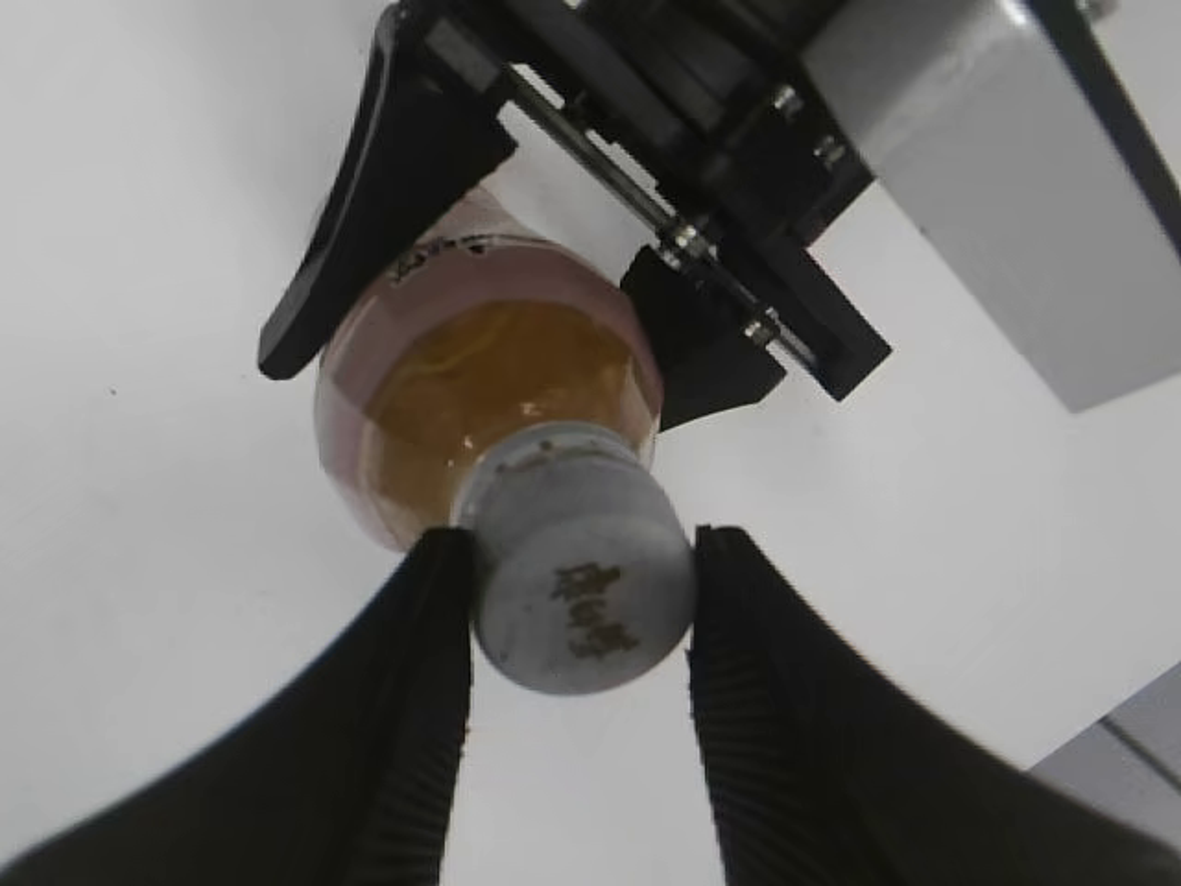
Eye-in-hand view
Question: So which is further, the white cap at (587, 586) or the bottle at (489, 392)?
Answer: The bottle

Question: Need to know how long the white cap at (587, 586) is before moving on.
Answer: Approximately 4 centimetres

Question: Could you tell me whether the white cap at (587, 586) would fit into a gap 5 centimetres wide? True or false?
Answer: True

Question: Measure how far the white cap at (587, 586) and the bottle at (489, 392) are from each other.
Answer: Approximately 4 centimetres

